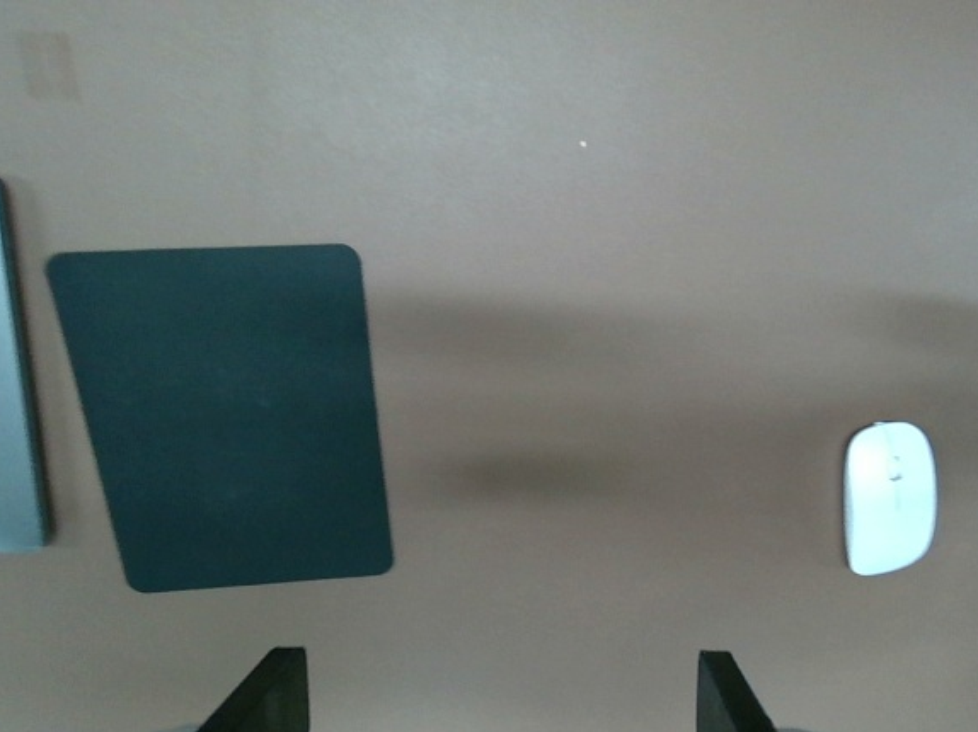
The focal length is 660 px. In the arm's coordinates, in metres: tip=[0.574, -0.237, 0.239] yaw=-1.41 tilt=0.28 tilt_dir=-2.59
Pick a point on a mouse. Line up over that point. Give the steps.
Mouse: at (890, 496)
Going straight down, the gripper lands at: (481, 382)
Gap right in the picture ≈ 0.260 m
Gap up in the picture ≈ -0.086 m
Picture right, in the arm's axes = (cos(yaw), sin(yaw)) = (cos(-1.41), sin(-1.41)) = (0.160, -0.987)
Picture up, in the arm's axes = (-sin(yaw), cos(yaw)) = (0.987, 0.160)
Move = gap right × picture right + gap up × picture up = 0.260 × (0.160, -0.987) + (-0.086) × (0.987, 0.160) = (-0.043, -0.270) m
Target = tip + move = (0.574, -0.237) + (-0.043, -0.270) = (0.531, -0.507) m
Distance to move = √((-0.043)² + (-0.270)²) = 0.273 m
Lined up to begin with (within 0.02 m)? 0.273 ≥ 0.02, so no
